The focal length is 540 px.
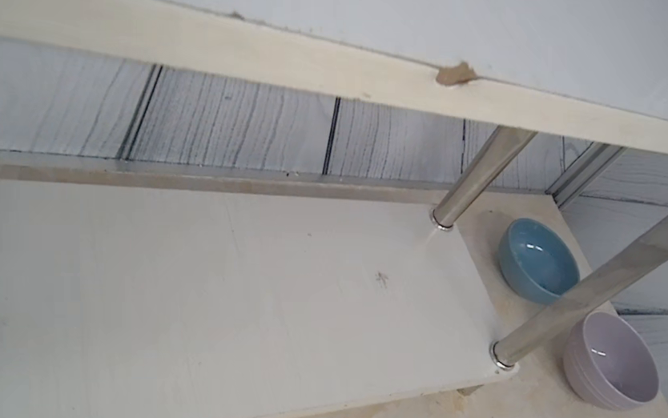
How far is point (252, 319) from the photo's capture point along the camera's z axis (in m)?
0.416

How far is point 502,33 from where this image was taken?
202 millimetres

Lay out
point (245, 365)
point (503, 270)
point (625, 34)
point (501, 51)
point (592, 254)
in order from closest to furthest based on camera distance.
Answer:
point (501, 51)
point (625, 34)
point (245, 365)
point (503, 270)
point (592, 254)

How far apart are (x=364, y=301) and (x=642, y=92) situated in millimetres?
293

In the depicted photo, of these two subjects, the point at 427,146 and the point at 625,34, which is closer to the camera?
the point at 625,34

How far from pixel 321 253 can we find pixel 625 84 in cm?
30.4

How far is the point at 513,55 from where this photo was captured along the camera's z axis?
19.6 centimetres

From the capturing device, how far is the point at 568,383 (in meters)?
0.631

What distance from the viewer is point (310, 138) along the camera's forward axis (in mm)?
647

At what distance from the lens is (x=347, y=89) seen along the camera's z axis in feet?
0.537

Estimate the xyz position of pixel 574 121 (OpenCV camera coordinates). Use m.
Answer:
(0.090, -0.029, 0.209)

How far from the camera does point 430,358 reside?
0.474 meters

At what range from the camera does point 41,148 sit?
1.684 feet

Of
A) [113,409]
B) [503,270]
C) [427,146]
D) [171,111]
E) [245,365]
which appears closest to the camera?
[113,409]

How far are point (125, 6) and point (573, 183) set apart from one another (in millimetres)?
850

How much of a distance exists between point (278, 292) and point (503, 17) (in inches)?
11.29

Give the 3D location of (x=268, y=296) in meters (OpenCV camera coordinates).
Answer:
(-0.053, 0.070, 0.435)

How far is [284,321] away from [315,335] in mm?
29

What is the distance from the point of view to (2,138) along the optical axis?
19.34 inches

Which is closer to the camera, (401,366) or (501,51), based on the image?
(501,51)

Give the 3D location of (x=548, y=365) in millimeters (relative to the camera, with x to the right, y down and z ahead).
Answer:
(260, 180, 633)

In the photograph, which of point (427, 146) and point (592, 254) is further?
point (592, 254)

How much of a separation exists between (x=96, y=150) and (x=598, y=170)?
2.283 ft
